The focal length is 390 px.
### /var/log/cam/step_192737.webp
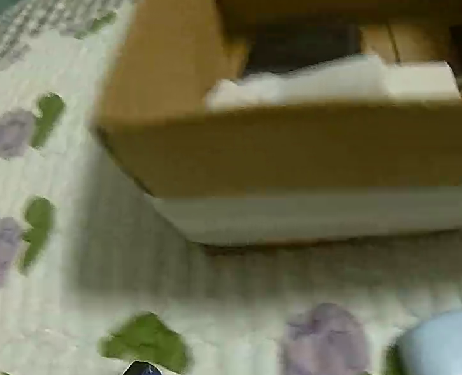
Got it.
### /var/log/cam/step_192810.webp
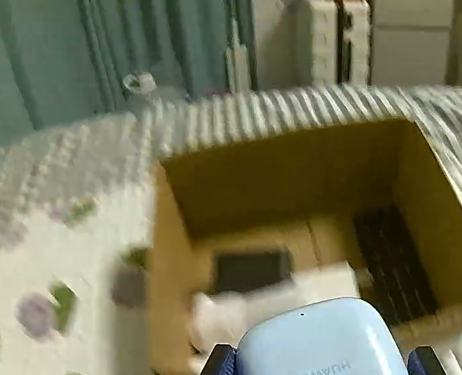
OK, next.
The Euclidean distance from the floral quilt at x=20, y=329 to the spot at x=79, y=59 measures 191.2 centimeters.
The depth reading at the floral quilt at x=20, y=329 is 31.3 centimeters.
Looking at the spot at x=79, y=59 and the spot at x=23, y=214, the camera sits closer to the spot at x=23, y=214.
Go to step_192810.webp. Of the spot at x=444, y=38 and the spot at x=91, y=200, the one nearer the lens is the spot at x=91, y=200.
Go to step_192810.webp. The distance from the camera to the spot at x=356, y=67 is 167.9 centimeters.
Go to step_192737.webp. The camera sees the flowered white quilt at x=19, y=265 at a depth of 20.3 centimeters.
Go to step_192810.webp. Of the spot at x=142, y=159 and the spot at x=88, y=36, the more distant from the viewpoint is the spot at x=88, y=36.
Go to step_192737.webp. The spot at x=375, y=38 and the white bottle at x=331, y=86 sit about 10.4 centimeters from each other.
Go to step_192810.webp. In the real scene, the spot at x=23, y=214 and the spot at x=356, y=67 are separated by 159.0 centimeters, point to point.
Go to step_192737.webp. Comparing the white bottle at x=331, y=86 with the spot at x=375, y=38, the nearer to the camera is the white bottle at x=331, y=86.
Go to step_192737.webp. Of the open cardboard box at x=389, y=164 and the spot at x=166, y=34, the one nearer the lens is the open cardboard box at x=389, y=164.
